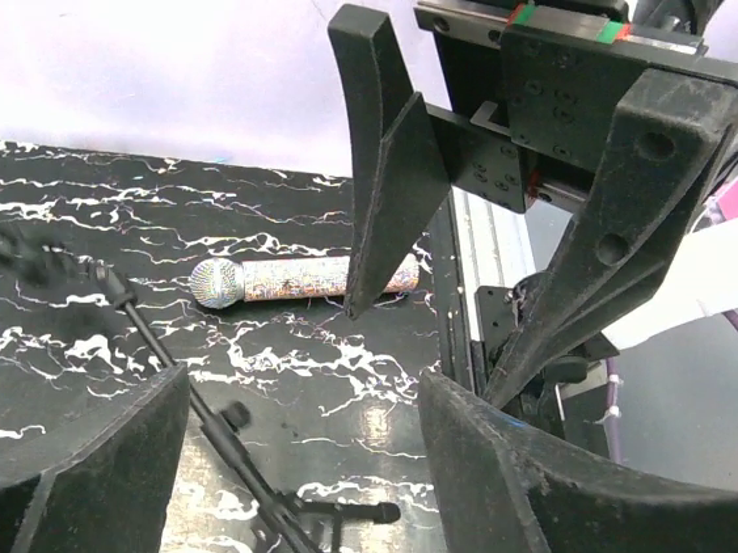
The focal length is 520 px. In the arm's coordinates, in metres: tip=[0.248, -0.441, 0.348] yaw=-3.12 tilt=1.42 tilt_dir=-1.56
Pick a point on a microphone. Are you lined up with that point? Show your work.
Microphone: at (220, 281)
Going straight down, the gripper lands at: (261, 541)
Offset right in the image ≈ -0.052 m
Offset up in the image ≈ 0.222 m
Image right, in the arm's axes = (cos(yaw), sin(yaw)) = (cos(-3.12), sin(-3.12)) = (-1.000, -0.022)
Image up, in the arm's axes = (-sin(yaw), cos(yaw)) = (0.022, -1.000)
Move = offset right × image right + offset up × image up = -0.052 × (-1.000, -0.022) + 0.222 × (0.022, -1.000) = (0.057, -0.221) m
Target = tip + move = (0.248, -0.441) + (0.057, -0.221) = (0.305, -0.662) m
Distance to move = √(0.057² + (-0.221)²) = 0.228 m
Lined up (within 0.02 m)? 0.228 ≥ 0.02, so no
